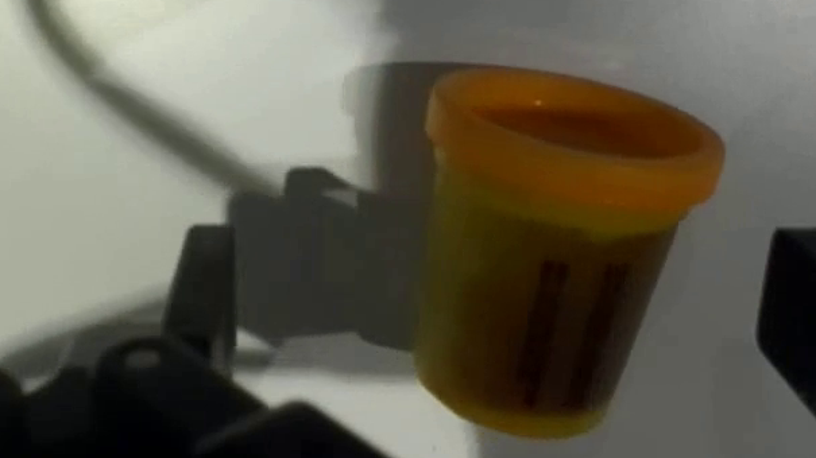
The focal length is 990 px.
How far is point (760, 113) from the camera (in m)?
0.199
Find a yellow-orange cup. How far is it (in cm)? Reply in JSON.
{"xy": [577, 165], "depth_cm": 15.8}
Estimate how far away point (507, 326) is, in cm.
17.0
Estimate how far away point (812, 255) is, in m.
0.146
